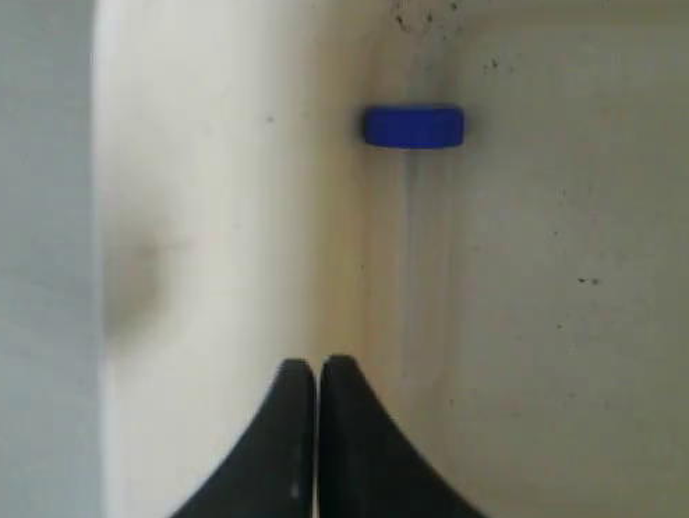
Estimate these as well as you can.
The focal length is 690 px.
> In this picture, how far from the camera is the blue-capped tube near (417,191)? Answer in mm. Number only.
260
> Need depth of pixel (412,451) from the camera. Answer in mm. Number only.
88
> Pixel (407,483) is how far from the camera? Answer in mm. Number only.
80
